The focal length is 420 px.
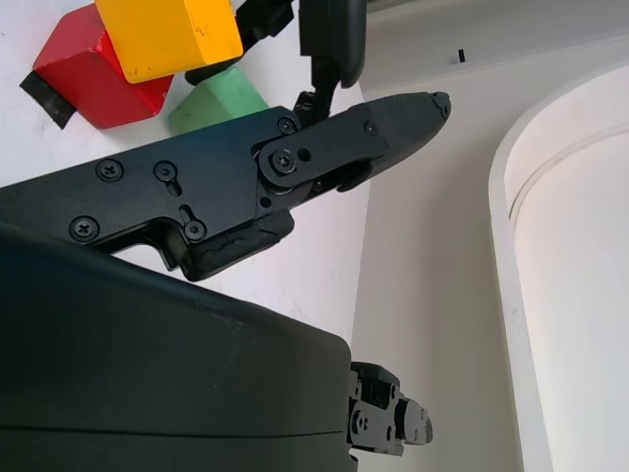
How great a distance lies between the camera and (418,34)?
4.040ft

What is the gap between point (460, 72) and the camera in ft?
3.45

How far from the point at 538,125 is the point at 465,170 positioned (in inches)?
6.14

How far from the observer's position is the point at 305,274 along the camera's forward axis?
57.6cm

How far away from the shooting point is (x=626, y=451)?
507 mm

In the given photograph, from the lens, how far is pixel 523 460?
0.43m

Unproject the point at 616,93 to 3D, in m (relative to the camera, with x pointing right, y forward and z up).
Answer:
(0.557, 0.761, 0.262)

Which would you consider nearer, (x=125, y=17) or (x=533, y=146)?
(x=125, y=17)

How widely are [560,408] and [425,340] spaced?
203 mm

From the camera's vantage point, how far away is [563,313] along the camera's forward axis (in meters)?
0.63

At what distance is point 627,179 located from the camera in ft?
2.37

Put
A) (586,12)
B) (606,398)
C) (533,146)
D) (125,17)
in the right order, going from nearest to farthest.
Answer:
(125,17), (606,398), (533,146), (586,12)

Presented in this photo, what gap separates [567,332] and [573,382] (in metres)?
0.07

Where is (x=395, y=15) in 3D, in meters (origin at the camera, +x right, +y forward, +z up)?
(0.264, 1.359, 0.719)

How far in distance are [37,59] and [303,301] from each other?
1.321ft

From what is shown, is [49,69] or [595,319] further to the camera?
[595,319]

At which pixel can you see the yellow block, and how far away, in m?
(165, 24), 0.205 m

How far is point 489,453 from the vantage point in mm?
558
